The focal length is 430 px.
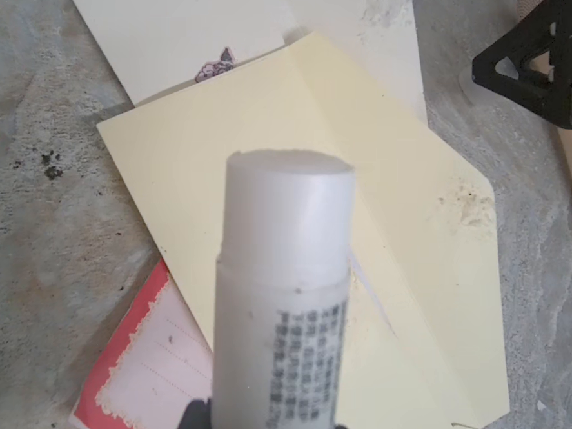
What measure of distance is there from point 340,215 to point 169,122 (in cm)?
13.9

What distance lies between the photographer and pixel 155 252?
7.40 inches

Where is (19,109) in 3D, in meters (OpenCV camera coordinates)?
(-0.112, -0.041, 0.170)

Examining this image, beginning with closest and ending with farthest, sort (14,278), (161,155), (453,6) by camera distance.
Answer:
(14,278)
(161,155)
(453,6)

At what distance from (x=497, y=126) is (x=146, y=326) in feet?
0.863

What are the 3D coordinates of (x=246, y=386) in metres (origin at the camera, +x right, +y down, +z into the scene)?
(-0.007, 0.027, 0.074)

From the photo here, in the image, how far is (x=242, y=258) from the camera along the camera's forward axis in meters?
0.070

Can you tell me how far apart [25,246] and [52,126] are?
0.157 ft

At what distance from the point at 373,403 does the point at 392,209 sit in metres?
0.092

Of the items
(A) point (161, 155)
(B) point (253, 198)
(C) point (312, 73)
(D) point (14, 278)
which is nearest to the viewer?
(B) point (253, 198)

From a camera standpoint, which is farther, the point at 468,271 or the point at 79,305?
the point at 468,271

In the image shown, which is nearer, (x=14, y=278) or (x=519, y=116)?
(x=14, y=278)

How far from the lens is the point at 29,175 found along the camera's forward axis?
168mm

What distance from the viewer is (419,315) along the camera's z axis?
24.7 cm

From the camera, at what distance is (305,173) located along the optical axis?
0.066 meters

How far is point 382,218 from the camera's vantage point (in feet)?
0.800

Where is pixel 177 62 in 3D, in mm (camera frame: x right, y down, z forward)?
(-54, -70, 206)

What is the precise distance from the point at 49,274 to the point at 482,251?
0.206 metres

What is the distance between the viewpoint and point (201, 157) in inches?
7.65

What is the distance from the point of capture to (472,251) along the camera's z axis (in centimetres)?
23.5

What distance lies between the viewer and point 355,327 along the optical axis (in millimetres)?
228

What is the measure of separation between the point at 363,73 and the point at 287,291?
181 millimetres

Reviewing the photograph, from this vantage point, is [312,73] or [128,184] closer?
[128,184]
